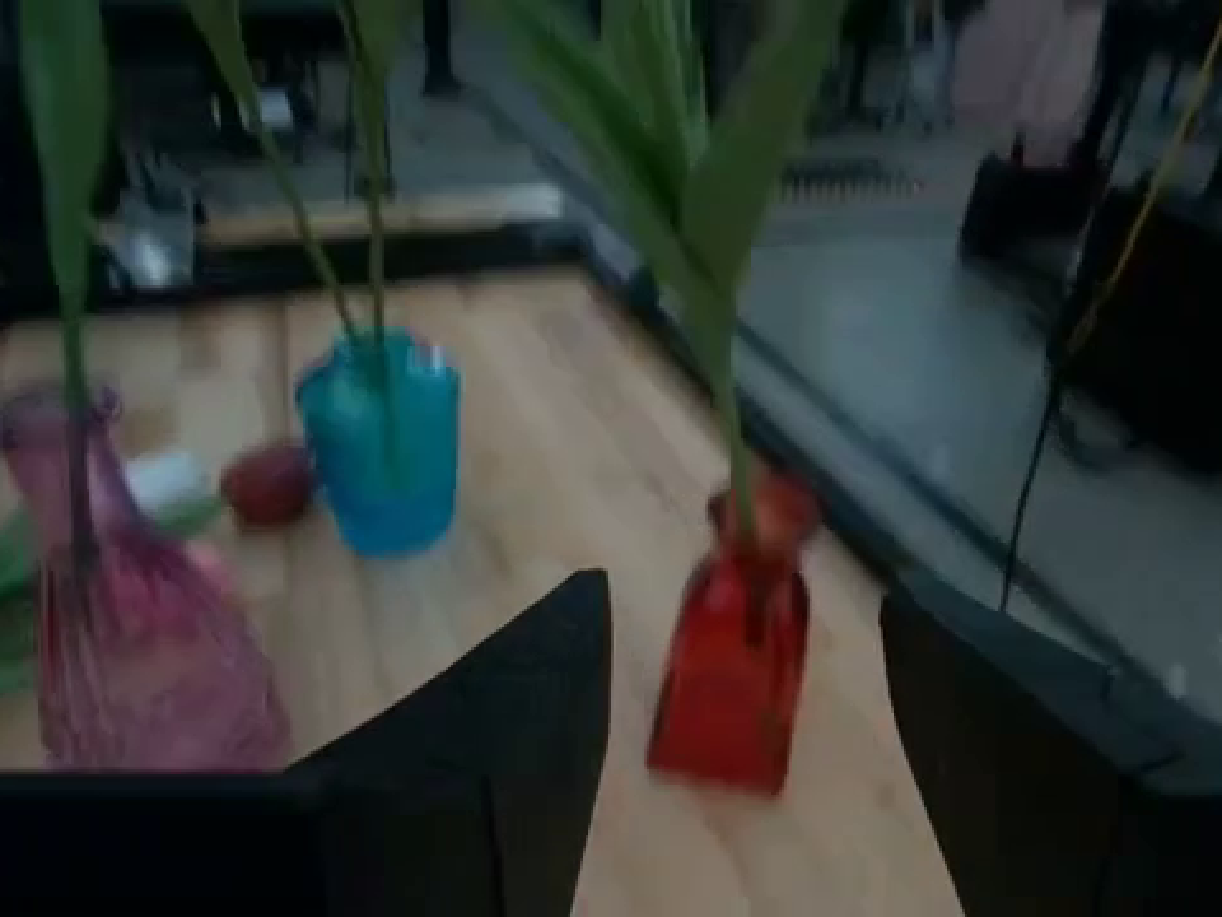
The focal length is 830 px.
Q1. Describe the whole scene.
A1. Three coloured vases, one pink, one blue and one red, stand on a light wooden table with green stems or leaves in them. A dark red round object and some white and green items lie near the pink and blue vases, and two dark gripper jaws reach in from the bottom. Beyond the table's dark edge is a dim, cluttered room with a grey floor.

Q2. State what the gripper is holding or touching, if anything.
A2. Nothing.

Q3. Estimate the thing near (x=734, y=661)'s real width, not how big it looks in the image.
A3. About 43 mm, judging by the image.

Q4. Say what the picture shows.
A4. A dim, blurry view past dark gripper jaws shows pink, blue and red vases with green stems on a wooden tabletop.

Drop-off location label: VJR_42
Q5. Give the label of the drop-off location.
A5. The drop-off location label is VJR_42.

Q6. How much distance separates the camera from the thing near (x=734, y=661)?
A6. It's 279 mm away.

